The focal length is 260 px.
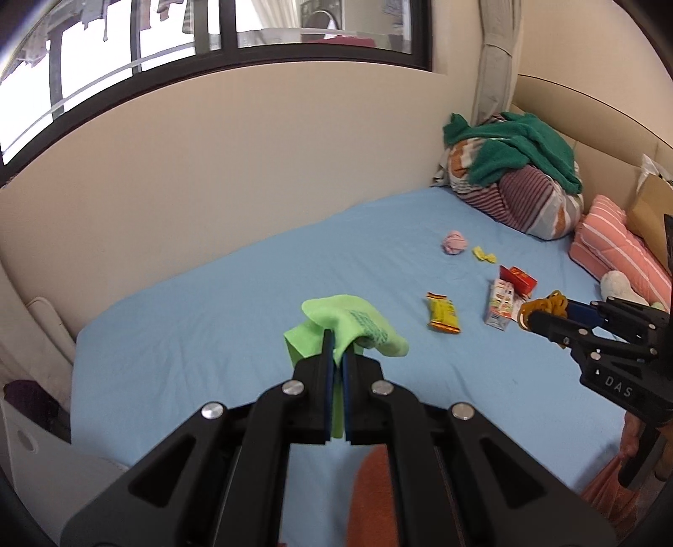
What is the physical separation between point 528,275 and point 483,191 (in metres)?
0.362

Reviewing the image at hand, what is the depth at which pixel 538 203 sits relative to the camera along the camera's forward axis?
610 mm

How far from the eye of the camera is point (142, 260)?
21.14 inches

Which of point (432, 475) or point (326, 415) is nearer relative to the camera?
point (432, 475)

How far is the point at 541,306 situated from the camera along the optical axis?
0.492 ft

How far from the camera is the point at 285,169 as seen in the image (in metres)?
0.647

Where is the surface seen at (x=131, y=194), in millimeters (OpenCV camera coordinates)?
(-486, -185, 441)

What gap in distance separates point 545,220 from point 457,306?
0.500 meters

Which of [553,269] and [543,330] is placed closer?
[543,330]

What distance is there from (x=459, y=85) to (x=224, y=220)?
3.401ft

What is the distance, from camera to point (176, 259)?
59.7 centimetres

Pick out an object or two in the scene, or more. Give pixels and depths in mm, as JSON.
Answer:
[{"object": "smooth light-blue bed sheet", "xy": [236, 319], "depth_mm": 497}, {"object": "soft lime-green cloth", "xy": [348, 326], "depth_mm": 116}, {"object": "fuzzy dark-green towel", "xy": [522, 147], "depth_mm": 632}]

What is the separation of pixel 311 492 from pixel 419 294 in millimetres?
433

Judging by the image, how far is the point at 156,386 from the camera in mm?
366

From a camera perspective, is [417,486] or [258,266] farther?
[258,266]

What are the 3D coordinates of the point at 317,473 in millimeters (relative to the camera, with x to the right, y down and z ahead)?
(-30, 279, 280)

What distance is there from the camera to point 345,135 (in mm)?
681

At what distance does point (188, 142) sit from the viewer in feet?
1.524
